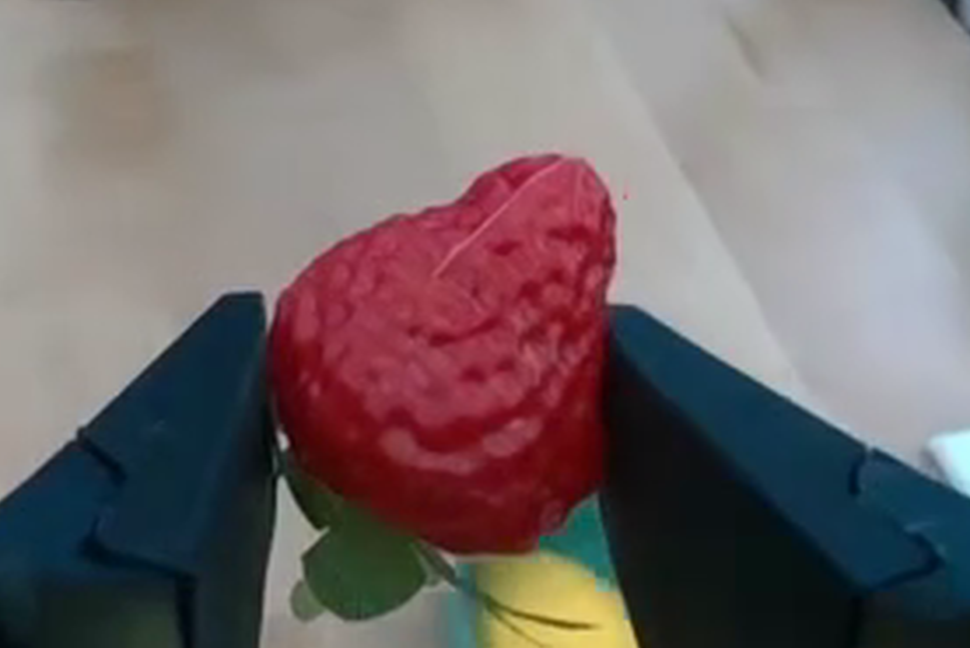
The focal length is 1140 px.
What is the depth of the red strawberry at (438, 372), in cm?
9.5
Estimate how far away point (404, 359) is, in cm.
9.0
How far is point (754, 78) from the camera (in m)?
0.475
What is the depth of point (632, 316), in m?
0.102
